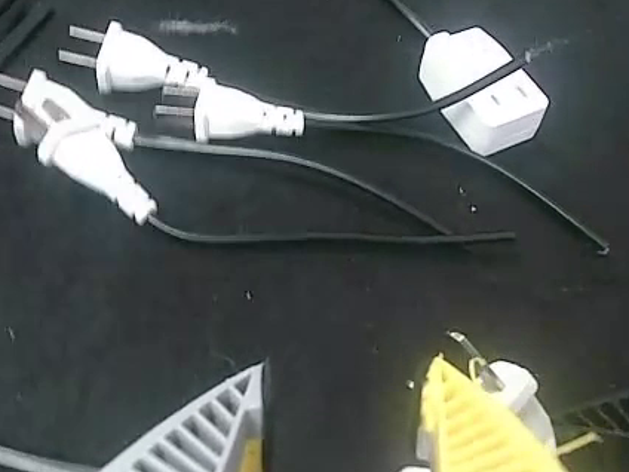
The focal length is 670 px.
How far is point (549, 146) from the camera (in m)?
0.273
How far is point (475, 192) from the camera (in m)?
0.258
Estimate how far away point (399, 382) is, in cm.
21.7
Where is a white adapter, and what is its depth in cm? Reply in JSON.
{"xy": [500, 118], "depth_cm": 25.0}
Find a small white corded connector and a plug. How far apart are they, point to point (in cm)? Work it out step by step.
Small white corded connector: at (79, 137), depth ≈ 23.0 cm
Plug: at (227, 112), depth ≈ 24.6 cm
Difference across the image ≈ 4.9 cm
Depth difference = 24.6 − 23.0 = 1.6 cm
Total distance = √(difference across the image² + depth difference²) = √(4.9² + 1.6²) = 5.2 cm
